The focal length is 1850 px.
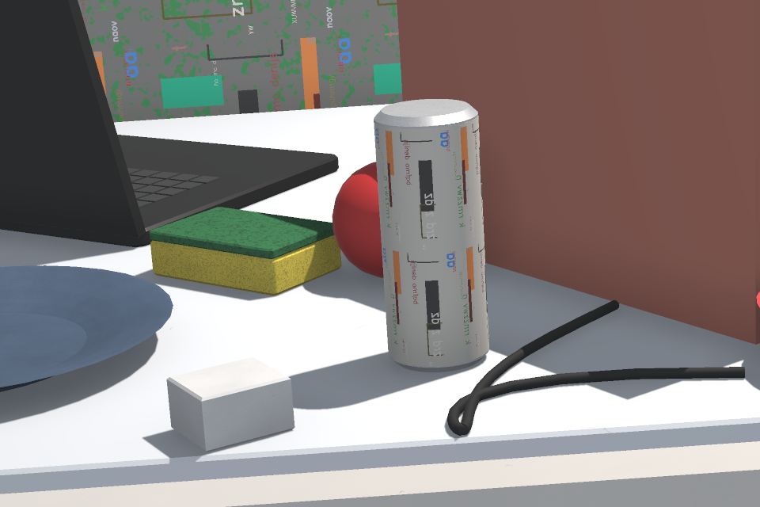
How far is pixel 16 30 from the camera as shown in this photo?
1.179 metres

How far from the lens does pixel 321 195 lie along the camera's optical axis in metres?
1.332

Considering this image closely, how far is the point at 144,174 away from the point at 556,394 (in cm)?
54.6

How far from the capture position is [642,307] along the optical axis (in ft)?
3.380

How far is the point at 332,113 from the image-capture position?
5.298ft

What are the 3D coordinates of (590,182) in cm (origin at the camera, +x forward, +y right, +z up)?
(104.4, 11.9, 4.0)

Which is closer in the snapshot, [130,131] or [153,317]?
[153,317]

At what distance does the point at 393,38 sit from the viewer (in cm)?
162.5

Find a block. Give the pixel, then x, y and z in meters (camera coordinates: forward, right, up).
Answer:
[230,403], at (0.865, -0.070, -0.070)

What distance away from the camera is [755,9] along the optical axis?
91.7cm

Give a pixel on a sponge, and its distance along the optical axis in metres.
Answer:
(245, 250), 1.102 metres

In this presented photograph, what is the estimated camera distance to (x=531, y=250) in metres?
1.100

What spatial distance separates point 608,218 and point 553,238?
5.2 centimetres

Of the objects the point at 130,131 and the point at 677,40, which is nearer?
the point at 677,40

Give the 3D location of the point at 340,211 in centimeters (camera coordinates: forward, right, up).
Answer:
(109.9, -2.4, 2.5)

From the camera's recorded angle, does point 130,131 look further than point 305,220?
Yes

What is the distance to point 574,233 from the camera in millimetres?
1065

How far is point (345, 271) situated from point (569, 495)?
25.39 inches

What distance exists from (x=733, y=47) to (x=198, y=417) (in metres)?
0.326
